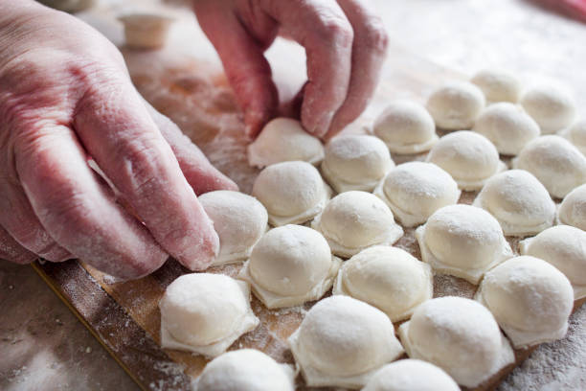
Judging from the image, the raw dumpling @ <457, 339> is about 0.036 meters long.
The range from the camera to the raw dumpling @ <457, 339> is 0.235 meters.
